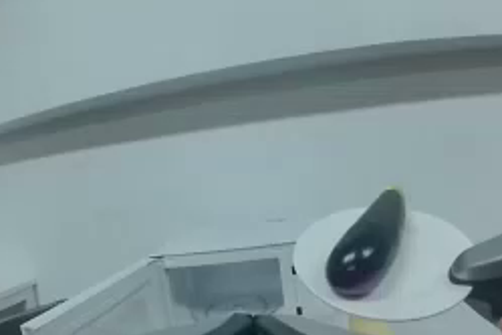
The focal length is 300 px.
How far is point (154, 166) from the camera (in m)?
1.136
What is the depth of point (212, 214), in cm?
108.9
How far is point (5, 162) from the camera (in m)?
1.277
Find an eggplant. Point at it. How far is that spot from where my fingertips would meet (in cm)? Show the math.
Where the fingertips would meet: pixel (274, 310), depth ~ 11.0 cm
Eggplant: pixel (363, 255), depth ~ 21.9 cm
Forward = object depth - fingertip depth = 21.9 - 11.0 = 10.9 cm
Right of the fingertips ~ 7.5 cm
Down from the fingertips ~ 1.1 cm
Distance = sqrt(forward**2 + right**2 + down**2) = sqrt(10.9**2 + 7.5**2 + 1.1**2) = 13.3 cm
